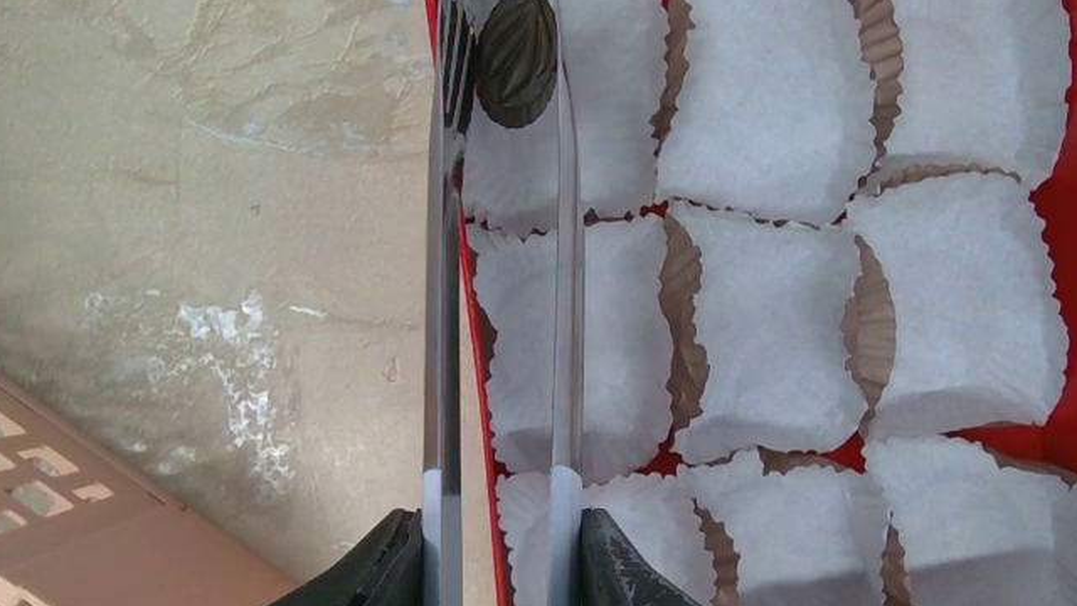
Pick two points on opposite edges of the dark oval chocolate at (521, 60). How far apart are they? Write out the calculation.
Actual size ~ 2.0 cm
Opposite edges: (478, 60), (556, 60)
Size in pixels = 556 - 478 = 78 px
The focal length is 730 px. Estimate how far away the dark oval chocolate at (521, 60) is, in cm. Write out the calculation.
Distance = focal length * actual size / size in pixels = 730 * 2.0 / 78 = 18.7 cm
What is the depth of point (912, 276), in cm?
24.5
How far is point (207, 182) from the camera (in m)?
0.248
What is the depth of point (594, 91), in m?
0.233
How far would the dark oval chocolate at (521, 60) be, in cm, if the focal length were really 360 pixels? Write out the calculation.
Distance = focal length * actual size / size in pixels = 360 * 2.0 / 78 = 9.2 cm
